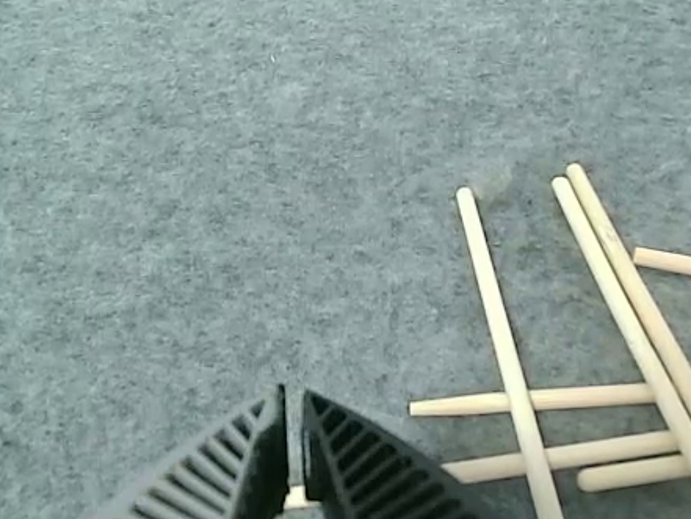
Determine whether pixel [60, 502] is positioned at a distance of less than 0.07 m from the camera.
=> No
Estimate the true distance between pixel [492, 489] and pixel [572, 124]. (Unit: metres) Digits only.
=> 0.13
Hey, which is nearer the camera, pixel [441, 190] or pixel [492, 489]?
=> pixel [492, 489]
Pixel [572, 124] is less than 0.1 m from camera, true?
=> No
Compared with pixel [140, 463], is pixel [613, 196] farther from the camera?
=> Yes
